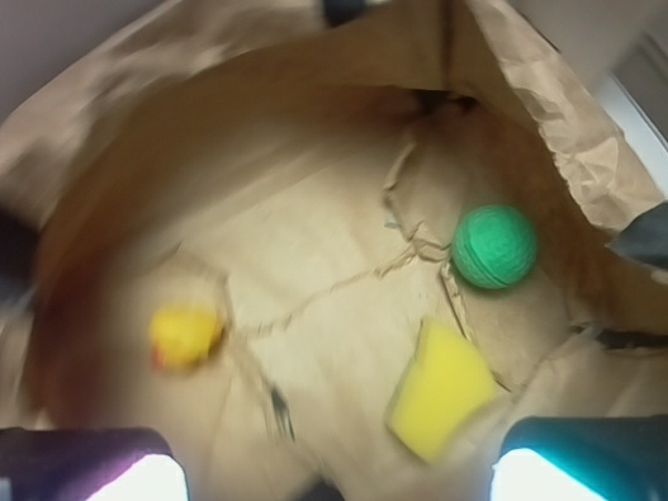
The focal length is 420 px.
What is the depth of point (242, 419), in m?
0.21
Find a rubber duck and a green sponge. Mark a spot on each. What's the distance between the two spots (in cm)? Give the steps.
Rubber duck: at (185, 336), depth ≈ 20.5 cm
Green sponge: at (494, 247), depth ≈ 19.5 cm
Gap across the image ≈ 15.4 cm
Depth gap = 20.5 - 19.5 = 1.0 cm
Total distance = √(gap across the image² + depth gap²) = √(15.4² + 1.0²) = 15.4 cm
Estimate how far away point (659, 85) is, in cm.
26.0
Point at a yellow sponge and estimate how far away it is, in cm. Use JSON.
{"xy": [440, 388], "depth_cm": 19.5}
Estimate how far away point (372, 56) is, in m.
0.17
